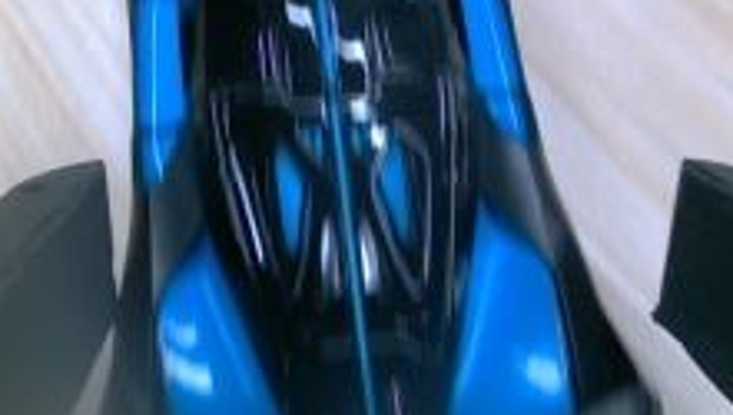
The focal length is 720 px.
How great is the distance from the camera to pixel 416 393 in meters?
0.078

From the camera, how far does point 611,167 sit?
0.134 meters

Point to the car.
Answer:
[339, 170]

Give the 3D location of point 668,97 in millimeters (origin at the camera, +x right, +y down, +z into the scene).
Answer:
(57, -21, 138)

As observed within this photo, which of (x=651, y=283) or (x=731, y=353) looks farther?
(x=651, y=283)

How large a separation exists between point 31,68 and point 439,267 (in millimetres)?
101

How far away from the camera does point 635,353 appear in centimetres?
12.4

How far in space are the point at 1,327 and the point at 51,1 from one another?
3.92 inches

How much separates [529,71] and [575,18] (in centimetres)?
1.6

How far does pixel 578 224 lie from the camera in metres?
0.130

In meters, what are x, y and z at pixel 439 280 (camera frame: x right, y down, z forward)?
(0.008, 0.008, 0.081)

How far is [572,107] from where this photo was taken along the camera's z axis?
138 millimetres

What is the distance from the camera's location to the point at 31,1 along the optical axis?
0.145m

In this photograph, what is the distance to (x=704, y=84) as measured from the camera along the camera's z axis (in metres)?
0.139

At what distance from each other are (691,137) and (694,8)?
1.13 inches

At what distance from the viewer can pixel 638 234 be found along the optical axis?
0.427ft
